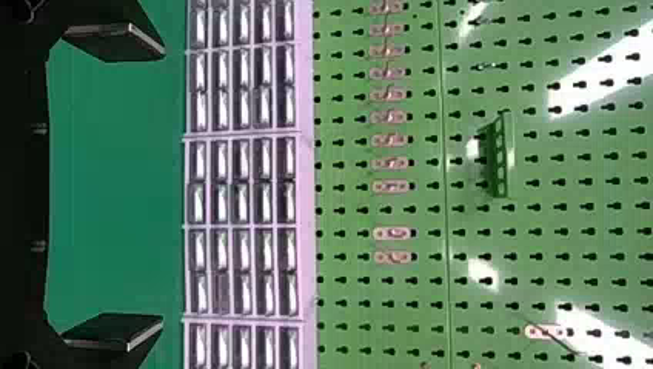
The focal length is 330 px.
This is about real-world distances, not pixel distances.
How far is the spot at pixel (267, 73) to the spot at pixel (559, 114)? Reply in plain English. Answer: They're about 23.2 inches apart.
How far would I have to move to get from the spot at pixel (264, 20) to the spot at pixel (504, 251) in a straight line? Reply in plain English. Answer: 25.6 inches or so.
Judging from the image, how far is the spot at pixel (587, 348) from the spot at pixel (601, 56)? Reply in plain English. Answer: Around 23.0 inches.
